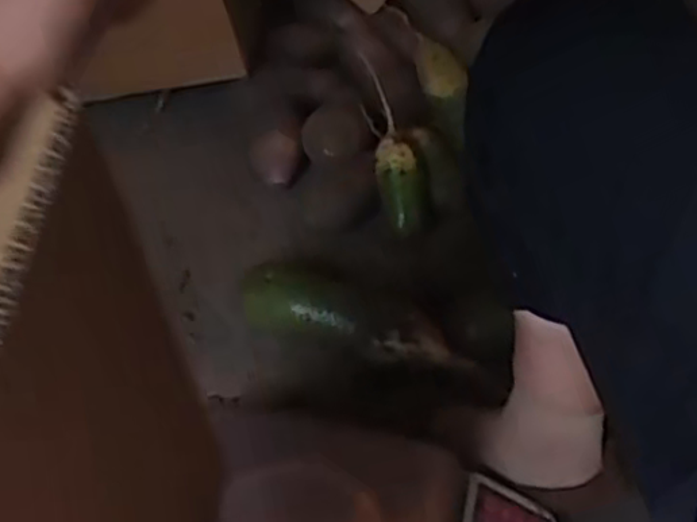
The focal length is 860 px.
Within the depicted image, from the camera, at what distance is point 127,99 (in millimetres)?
1157

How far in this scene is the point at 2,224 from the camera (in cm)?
32.8

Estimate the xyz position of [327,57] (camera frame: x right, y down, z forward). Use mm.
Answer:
(-29, -284, 1187)

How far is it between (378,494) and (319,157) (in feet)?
1.608

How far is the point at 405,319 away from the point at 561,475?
20.6 cm

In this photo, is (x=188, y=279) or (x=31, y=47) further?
(x=188, y=279)

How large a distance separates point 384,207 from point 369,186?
3.0cm

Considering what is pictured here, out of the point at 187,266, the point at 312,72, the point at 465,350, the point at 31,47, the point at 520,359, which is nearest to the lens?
the point at 31,47

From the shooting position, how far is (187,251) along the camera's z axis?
0.979 meters

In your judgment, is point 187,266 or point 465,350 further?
point 187,266

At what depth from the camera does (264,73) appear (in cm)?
117.7

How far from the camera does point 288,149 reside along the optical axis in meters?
1.041

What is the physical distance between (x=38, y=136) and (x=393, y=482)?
483 mm

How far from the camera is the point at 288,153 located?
103.9 cm

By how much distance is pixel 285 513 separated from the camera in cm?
66.3

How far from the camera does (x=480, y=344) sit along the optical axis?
0.847 m

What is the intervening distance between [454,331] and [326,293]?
140 mm

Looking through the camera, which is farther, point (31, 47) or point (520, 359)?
point (520, 359)

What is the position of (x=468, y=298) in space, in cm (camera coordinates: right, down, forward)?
(12.0, 3.8, 86.5)

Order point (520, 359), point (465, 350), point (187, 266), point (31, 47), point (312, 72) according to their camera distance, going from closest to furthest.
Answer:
point (31, 47), point (520, 359), point (465, 350), point (187, 266), point (312, 72)

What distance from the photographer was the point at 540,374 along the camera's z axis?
2.117 ft

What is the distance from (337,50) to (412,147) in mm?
236

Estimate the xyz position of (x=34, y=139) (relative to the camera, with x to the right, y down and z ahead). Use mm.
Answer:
(-111, -43, 299)
